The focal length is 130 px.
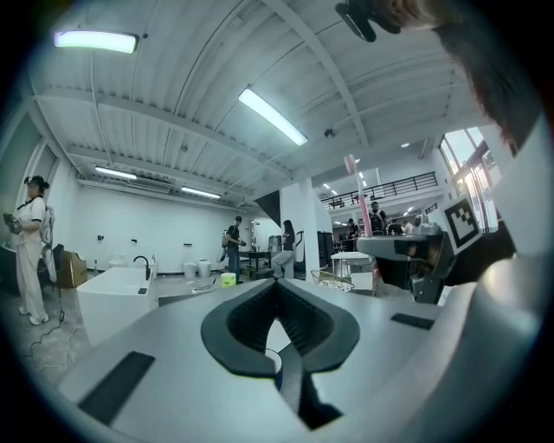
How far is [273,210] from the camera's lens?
4689 mm

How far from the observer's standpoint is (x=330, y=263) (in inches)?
136.66

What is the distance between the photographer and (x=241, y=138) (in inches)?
82.66

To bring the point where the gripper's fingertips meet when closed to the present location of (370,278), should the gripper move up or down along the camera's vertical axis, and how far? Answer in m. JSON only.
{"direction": "down", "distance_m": 0.875}

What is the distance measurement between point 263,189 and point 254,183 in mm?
337

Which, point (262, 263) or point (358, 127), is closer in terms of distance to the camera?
point (358, 127)

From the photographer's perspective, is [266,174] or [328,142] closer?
[328,142]

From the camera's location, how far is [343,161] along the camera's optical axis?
2.43m

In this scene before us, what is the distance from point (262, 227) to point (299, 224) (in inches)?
92.92

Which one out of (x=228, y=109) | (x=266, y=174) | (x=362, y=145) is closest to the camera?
(x=228, y=109)

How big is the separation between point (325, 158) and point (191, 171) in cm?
329.9

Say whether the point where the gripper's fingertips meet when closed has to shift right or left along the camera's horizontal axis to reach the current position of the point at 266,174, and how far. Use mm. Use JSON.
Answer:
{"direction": "left", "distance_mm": 259}

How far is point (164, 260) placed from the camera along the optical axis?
10.600 feet

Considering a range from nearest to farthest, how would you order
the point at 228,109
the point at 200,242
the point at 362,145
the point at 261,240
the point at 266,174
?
1. the point at 228,109
2. the point at 362,145
3. the point at 266,174
4. the point at 200,242
5. the point at 261,240

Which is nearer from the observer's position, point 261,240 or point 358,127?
point 358,127

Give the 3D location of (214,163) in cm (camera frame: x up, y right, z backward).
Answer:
(126.1, -140.8, -271.2)

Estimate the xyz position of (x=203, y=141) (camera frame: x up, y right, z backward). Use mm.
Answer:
(1413, -1321, -2029)

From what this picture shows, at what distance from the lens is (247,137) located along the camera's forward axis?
81.73 inches

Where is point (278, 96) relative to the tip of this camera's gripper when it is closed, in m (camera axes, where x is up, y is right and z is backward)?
(1.645, 0.030, -1.228)

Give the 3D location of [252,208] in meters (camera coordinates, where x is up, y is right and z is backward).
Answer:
(0.413, -0.987, -5.490)

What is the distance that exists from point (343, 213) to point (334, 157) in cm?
421.5

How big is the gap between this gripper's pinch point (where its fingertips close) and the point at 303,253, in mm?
3184

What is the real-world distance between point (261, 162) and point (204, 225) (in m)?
3.26

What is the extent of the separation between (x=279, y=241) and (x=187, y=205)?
340.0 cm

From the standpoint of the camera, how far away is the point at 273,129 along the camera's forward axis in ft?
6.37

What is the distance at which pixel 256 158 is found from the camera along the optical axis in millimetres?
2490

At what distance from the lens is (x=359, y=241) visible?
16.9 cm
